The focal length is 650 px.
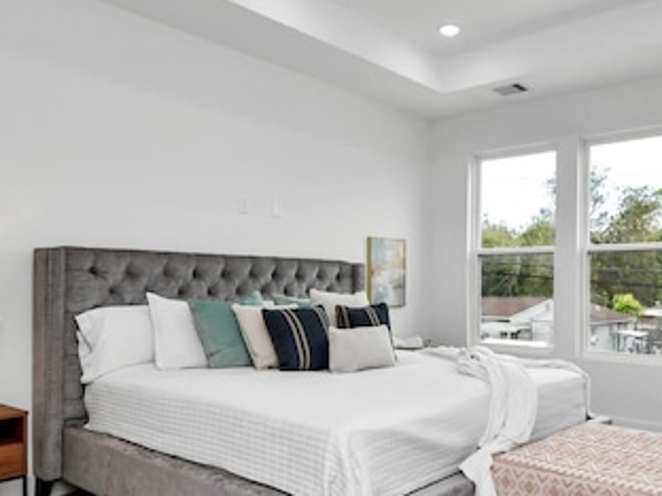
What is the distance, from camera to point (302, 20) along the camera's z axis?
4085mm

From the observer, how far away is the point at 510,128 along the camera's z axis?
5246 millimetres

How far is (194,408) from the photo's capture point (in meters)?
2.81

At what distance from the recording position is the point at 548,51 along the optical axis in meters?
4.34

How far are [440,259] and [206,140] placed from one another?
7.63 ft

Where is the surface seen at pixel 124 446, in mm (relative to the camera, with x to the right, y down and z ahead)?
(-908, 903, 3136)

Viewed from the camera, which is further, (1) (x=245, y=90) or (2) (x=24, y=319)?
(1) (x=245, y=90)

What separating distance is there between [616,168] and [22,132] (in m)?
3.83

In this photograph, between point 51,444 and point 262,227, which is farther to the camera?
point 262,227

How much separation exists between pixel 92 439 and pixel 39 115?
1.68 meters

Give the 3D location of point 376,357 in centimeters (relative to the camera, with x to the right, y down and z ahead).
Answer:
(25, 58, 343)

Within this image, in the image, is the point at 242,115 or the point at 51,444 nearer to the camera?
the point at 51,444

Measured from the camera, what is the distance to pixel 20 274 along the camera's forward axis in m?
3.65

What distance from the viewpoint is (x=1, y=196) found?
360 centimetres

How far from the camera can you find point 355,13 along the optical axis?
4380mm

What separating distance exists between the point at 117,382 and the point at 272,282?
53.4 inches

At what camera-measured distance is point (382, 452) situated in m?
2.21

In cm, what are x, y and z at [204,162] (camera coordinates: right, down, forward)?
(-76, -54, 436)

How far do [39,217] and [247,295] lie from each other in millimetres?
1206

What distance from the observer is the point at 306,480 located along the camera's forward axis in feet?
7.29

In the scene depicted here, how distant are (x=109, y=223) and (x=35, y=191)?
40 cm
